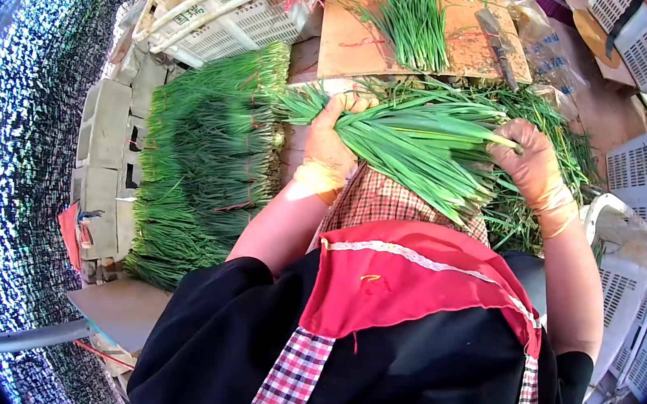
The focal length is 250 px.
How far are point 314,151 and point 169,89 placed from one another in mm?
1065

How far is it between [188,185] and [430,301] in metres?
1.00

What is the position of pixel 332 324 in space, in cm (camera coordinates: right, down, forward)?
(0.5, 8.0, 15.0)

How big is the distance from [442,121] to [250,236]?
27.8 centimetres

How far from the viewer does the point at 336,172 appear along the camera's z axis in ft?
1.09

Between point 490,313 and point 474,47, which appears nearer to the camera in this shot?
point 490,313

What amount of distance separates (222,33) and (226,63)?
0.17 metres

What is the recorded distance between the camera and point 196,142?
0.88m

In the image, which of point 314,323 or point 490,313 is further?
point 490,313

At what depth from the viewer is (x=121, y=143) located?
803 millimetres

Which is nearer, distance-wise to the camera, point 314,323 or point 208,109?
point 314,323

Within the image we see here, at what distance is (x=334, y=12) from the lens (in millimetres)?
562

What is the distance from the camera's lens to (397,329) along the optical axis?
0.501 ft

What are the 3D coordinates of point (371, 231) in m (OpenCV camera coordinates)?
(0.045, 0.028, 0.232)

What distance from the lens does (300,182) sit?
331 mm

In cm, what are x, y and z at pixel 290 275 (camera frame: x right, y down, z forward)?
(-2.8, 6.1, 20.2)

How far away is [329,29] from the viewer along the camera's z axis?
569mm

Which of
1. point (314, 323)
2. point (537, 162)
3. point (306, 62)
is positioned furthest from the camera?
point (306, 62)

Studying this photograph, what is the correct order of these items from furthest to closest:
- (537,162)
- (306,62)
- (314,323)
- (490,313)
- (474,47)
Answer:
(306,62)
(474,47)
(537,162)
(490,313)
(314,323)

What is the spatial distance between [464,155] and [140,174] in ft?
4.26

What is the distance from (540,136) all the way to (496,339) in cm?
21.5

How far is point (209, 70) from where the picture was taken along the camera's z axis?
2.851 feet

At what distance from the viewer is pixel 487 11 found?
425mm
